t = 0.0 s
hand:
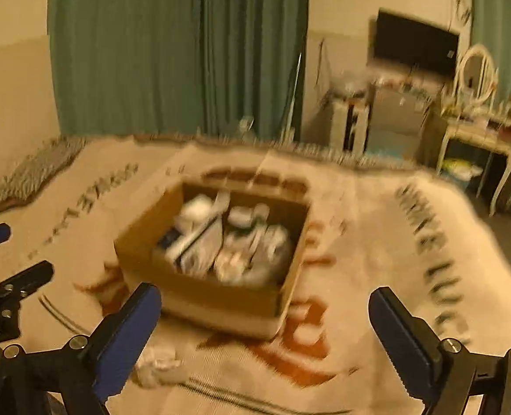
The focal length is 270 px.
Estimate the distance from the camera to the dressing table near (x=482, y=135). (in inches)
57.0 inches
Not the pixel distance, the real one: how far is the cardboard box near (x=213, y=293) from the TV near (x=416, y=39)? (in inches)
90.9 inches
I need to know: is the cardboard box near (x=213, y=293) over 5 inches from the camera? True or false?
true
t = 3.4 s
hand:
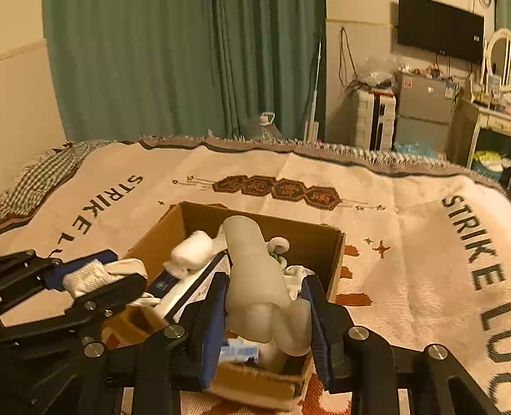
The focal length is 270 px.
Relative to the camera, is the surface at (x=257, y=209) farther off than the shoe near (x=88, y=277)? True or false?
true
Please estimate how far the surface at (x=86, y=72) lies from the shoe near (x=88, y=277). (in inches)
49.5 inches
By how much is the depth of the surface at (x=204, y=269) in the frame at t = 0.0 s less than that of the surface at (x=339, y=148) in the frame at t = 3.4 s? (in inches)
11.5 inches
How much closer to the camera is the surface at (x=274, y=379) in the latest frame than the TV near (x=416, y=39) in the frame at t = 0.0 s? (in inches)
54.5 inches
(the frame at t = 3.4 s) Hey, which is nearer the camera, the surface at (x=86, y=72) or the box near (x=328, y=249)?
the box near (x=328, y=249)
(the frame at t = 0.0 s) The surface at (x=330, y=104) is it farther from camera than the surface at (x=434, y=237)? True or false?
true
